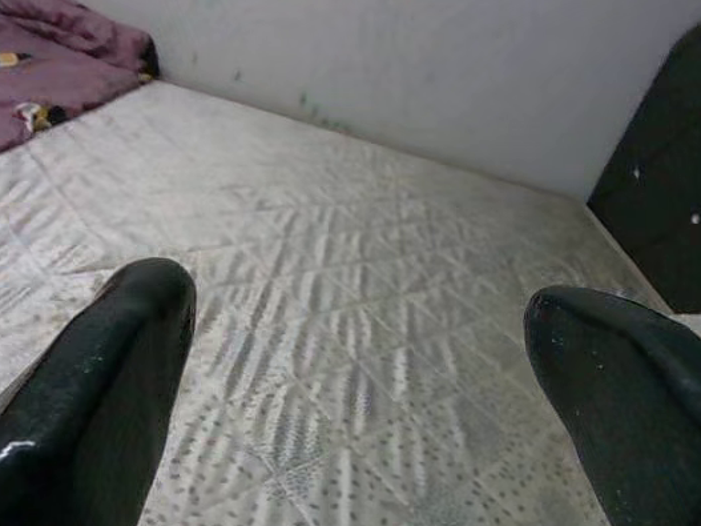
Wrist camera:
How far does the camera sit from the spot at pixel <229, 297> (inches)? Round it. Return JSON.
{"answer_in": 28}
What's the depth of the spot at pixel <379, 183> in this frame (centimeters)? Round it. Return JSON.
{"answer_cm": 123}
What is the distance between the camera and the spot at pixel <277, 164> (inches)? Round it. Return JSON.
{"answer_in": 45}
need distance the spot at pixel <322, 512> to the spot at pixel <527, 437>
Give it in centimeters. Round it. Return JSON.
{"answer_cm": 29}
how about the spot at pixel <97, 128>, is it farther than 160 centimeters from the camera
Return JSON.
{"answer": false}
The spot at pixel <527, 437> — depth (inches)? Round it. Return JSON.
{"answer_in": 26}
